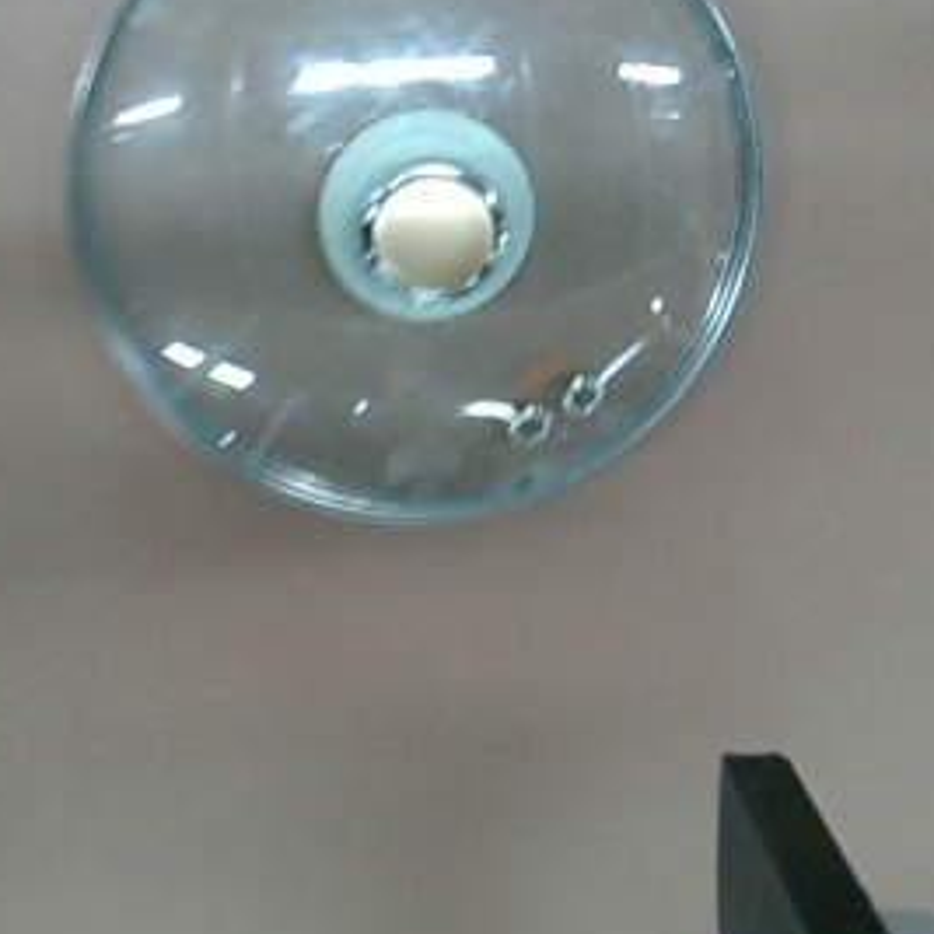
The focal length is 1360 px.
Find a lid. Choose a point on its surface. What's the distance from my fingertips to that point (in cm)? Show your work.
Where the fingertips would meet: pixel (324, 786), depth ≈ 16.4 cm
Lid: pixel (418, 173), depth ≈ 43.2 cm
Forward = object depth - fingertip depth = 43.2 - 16.4 = 26.8 cm
Right of the fingertips ≈ 1.3 cm
Down from the fingertips ≈ -9.4 cm
Distance = √(forward² + right² + down²) = √(26.8² + 1.3² + (-9.4)²) = 28.4 cm
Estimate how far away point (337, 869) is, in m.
0.54
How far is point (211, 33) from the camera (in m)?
0.45
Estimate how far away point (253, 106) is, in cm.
46.1
